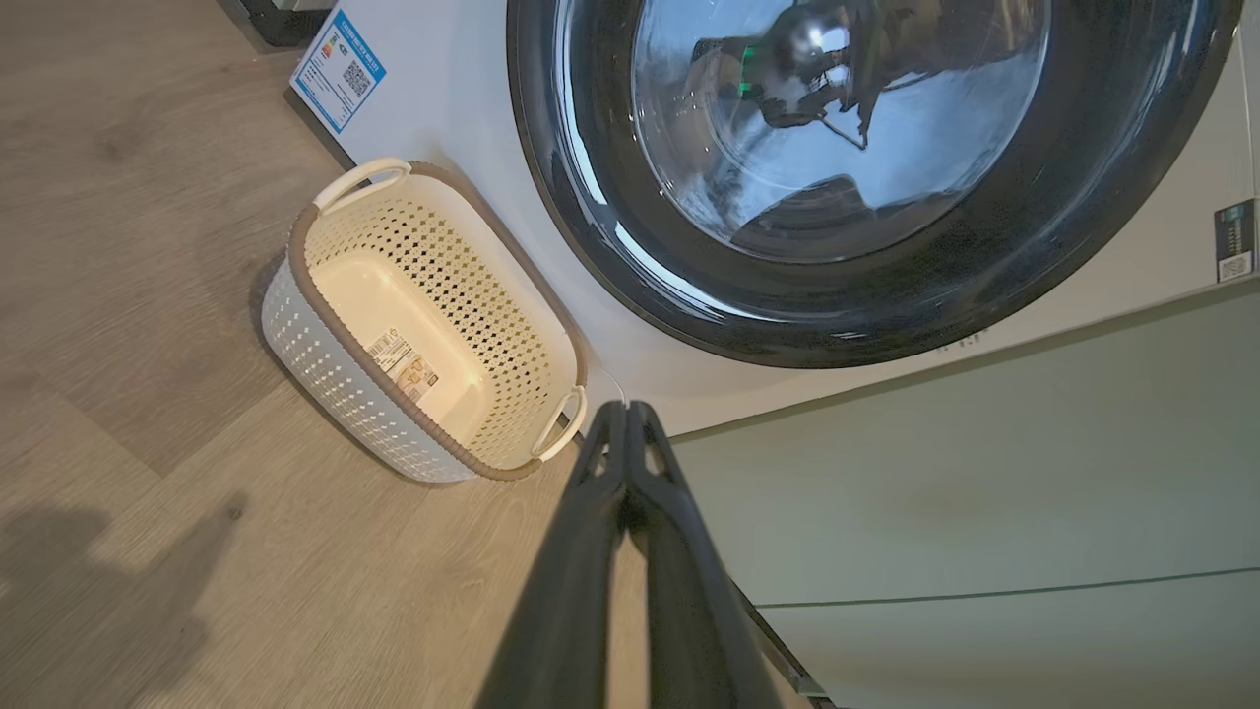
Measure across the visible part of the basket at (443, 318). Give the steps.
Actual size ≈ 24.7 cm
Opposite edges: (328, 411), (524, 254)
Size in pixels = √((524 - 328)² + (411 - 254)²) = 251 px
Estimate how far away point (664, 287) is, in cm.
46.9
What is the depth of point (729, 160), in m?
0.431
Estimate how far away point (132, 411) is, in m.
0.346
